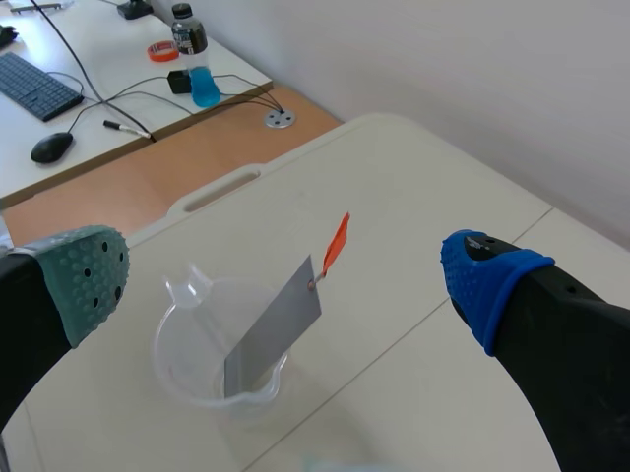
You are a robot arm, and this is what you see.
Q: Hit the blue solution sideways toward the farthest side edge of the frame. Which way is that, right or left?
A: right
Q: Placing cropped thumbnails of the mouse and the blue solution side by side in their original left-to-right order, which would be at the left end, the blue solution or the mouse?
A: the mouse
